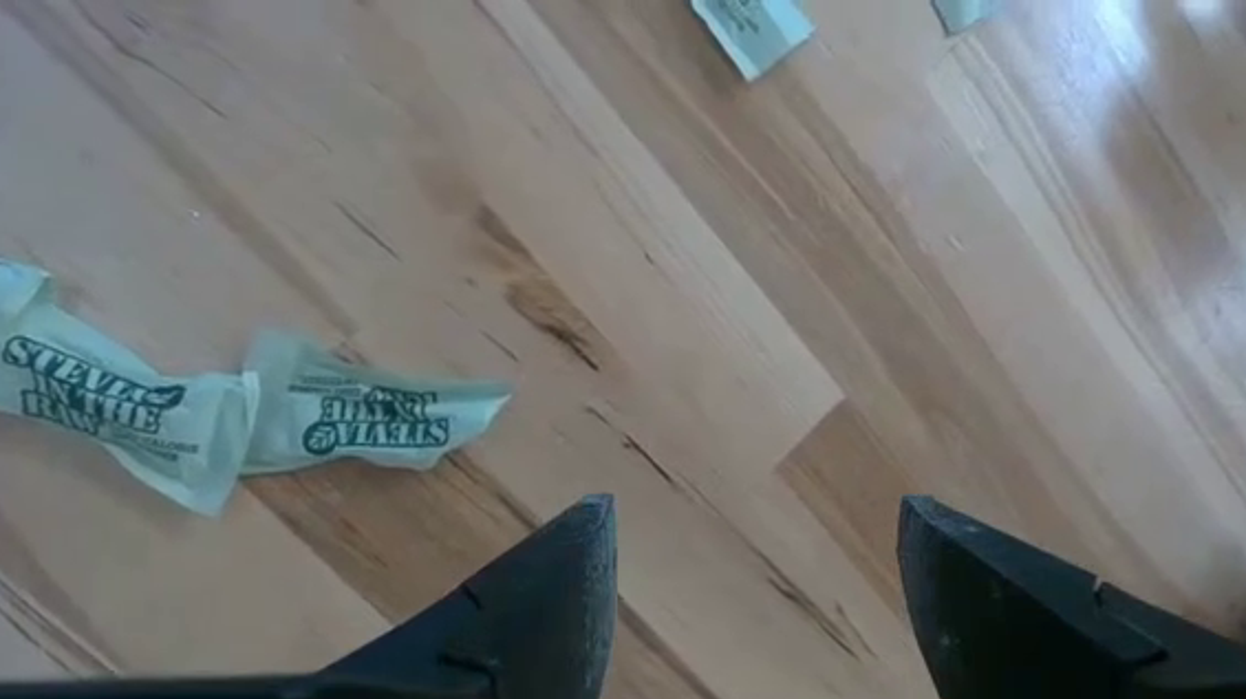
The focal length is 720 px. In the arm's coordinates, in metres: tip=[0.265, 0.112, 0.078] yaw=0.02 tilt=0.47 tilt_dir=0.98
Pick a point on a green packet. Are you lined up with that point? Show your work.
Green packet: pixel (342, 409)
Spot straight below the gripper: (643, 473)
Gap right in the image ≈ -0.074 m
Gap up in the image ≈ 0.017 m
Image right, in the arm's axes = (cos(yaw), sin(yaw)) = (cos(0.02), sin(0.02)) = (1.000, 0.020)
Image up, in the arm's axes = (-sin(yaw), cos(yaw)) = (-0.020, 1.000)
Move = gap right × image right + gap up × image up = -0.074 × (1.000, 0.020) + 0.017 × (-0.020, 1.000) = (-0.074, 0.016) m
Goal = tip + move = (0.265, 0.112) + (-0.074, 0.016) = (0.191, 0.128) m
Length of the move = √((-0.074)² + 0.016²) = 0.076 m
Lined up (within 0.02 m)? 0.076 ≥ 0.02, so no
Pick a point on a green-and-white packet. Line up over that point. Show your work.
Green-and-white packet: pixel (67, 378)
Spot straight below the gripper: (643, 473)
Gap right in the image ≈ -0.126 m
Gap up in the image ≈ 0.024 m
Image right, in the arm's axes = (cos(yaw), sin(yaw)) = (cos(0.02), sin(0.02)) = (1.000, 0.020)
Image up, in the arm's axes = (-sin(yaw), cos(yaw)) = (-0.020, 1.000)
Move = gap right × image right + gap up × image up = -0.126 × (1.000, 0.020) + 0.024 × (-0.020, 1.000) = (-0.126, 0.021) m
Goal = tip + move = (0.265, 0.112) + (-0.126, 0.021) = (0.139, 0.133) m
Length of the move = √((-0.126)² + 0.021²) = 0.128 m
Already lined up (within 0.02 m)? 0.128 ≥ 0.02, so no
